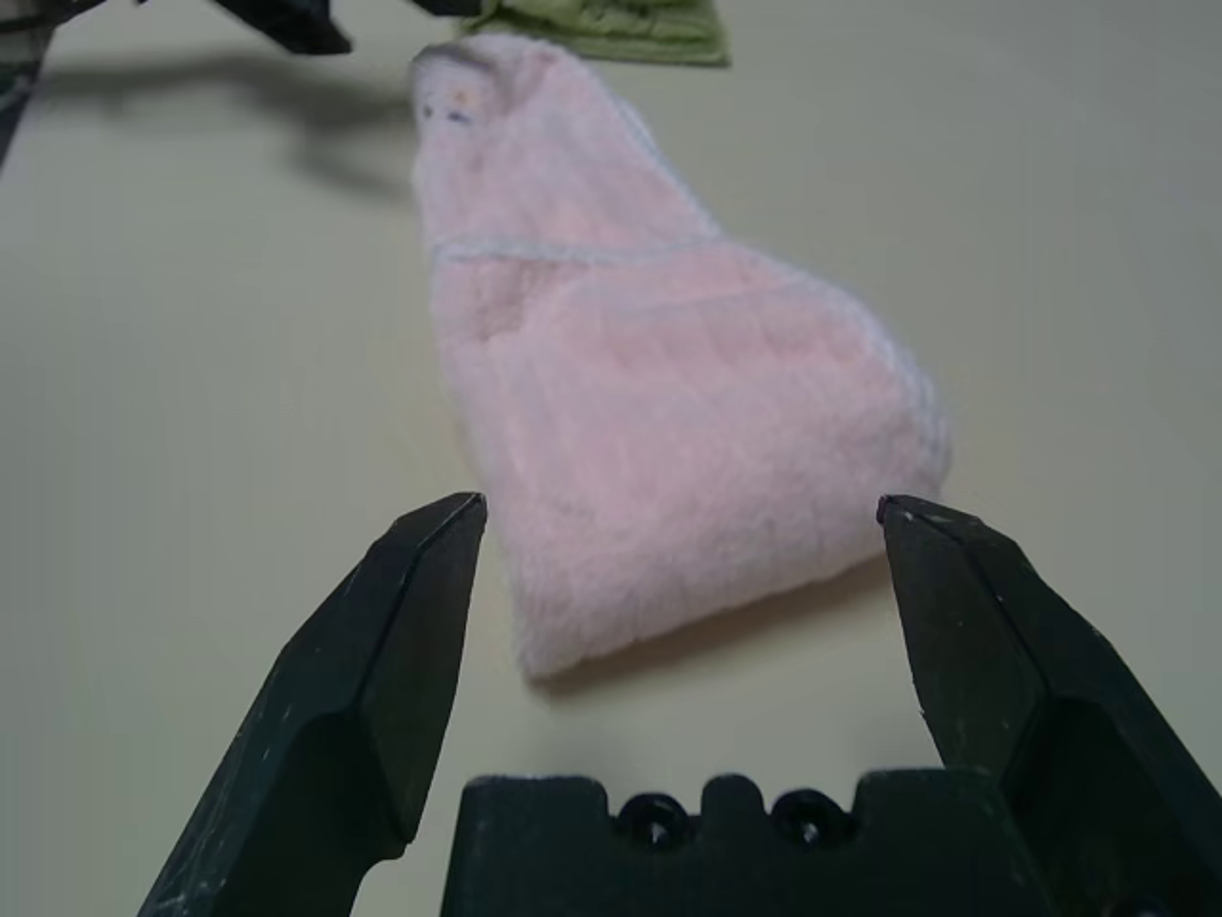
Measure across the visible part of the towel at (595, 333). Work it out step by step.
Real size ≈ 10.9 cm
Endpoints: (446, 373), (810, 277)
Size in the image = √((810 - 446)² + (373 - 277)²) = 376 px
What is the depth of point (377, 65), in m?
0.42
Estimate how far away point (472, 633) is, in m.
0.19
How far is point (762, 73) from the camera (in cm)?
45.8
